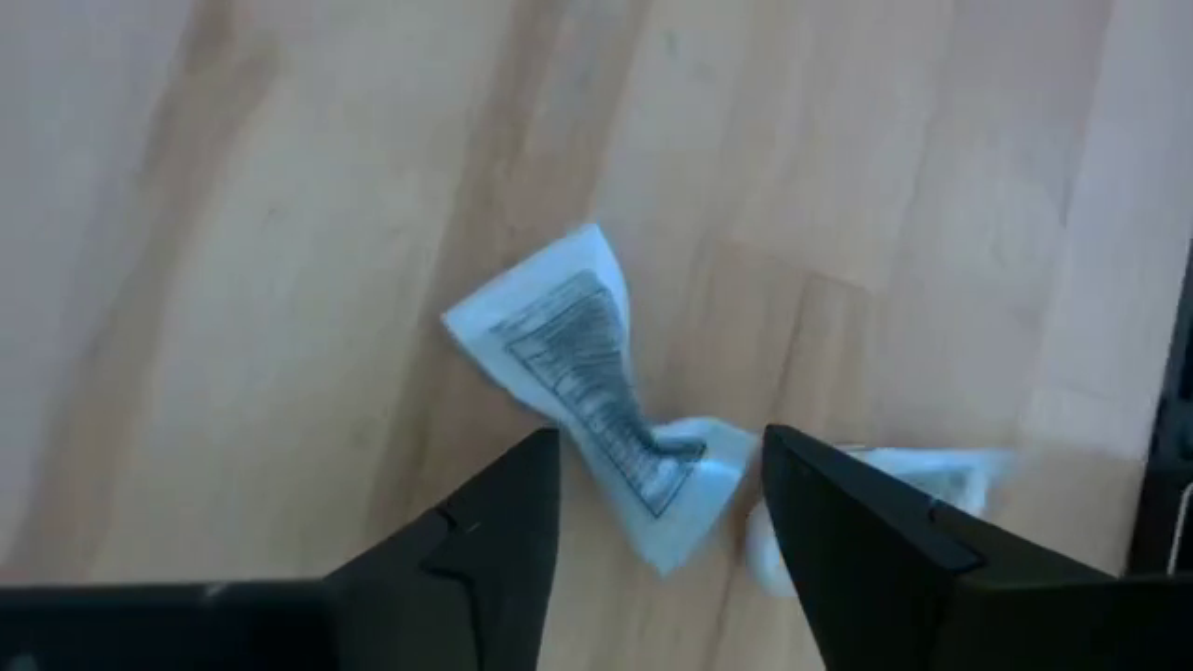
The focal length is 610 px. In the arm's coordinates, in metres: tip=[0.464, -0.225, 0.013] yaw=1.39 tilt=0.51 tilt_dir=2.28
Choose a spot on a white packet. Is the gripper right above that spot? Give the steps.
White packet: pixel (541, 327)
Where the gripper would land: (649, 444)
Error right in the picture ~ -0.020 m
Error up in the picture ~ 0.022 m
Picture right, in the arm's axes = (cos(yaw), sin(yaw)) = (cos(1.39), sin(1.39)) = (0.180, 0.984)
Picture up, in the arm's axes = (-sin(yaw), cos(yaw)) = (-0.984, 0.180)
Move = error right * picture right + error up * picture up = -0.020 * (0.180, 0.984) + 0.022 * (-0.984, 0.180) = (-0.025, -0.016) m
Target = tip + move = (0.464, -0.225) + (-0.025, -0.016) = (0.439, -0.241) m
Distance to move = sqrt((-0.025)**2 + (-0.016)**2) = 0.030 m
Lined up (within 0.02 m)? 0.030 >= 0.02, so no
